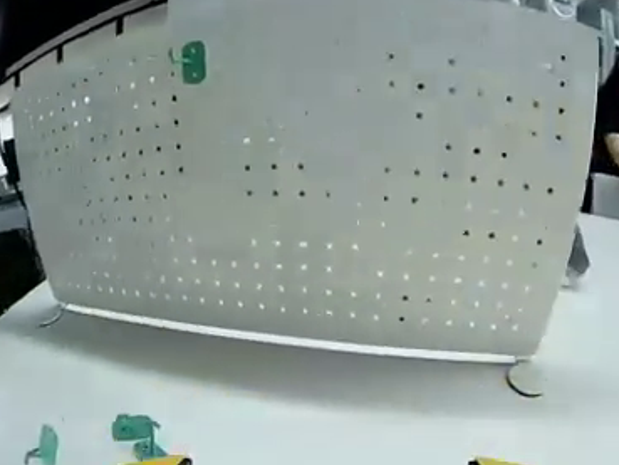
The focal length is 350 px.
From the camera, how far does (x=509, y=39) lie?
0.784ft

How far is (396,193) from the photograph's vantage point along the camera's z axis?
1.023 feet

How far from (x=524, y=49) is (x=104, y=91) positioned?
42.1 centimetres

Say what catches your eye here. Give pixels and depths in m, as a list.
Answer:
- round white table (338, 423): 0.286 m
- white perforated mounting plate (321, 172): 0.320 m

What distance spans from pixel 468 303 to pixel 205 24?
1.248 ft

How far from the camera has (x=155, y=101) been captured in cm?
33.1

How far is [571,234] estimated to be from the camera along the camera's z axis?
0.923 feet

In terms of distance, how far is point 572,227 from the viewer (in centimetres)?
27.8

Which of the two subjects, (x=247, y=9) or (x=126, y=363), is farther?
(x=126, y=363)

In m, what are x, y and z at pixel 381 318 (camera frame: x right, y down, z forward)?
(0.076, 0.089, 0.361)

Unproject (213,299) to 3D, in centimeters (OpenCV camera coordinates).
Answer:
(-11.3, 7.6, 40.1)

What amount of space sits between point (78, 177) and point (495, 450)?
55.4 centimetres

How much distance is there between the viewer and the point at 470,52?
0.829ft

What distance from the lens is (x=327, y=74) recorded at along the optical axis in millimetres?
288

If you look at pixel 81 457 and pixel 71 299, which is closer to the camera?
pixel 81 457

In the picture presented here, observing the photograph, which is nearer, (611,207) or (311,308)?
(311,308)

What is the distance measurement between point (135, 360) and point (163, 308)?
0.080 metres

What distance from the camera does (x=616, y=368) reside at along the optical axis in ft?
0.999
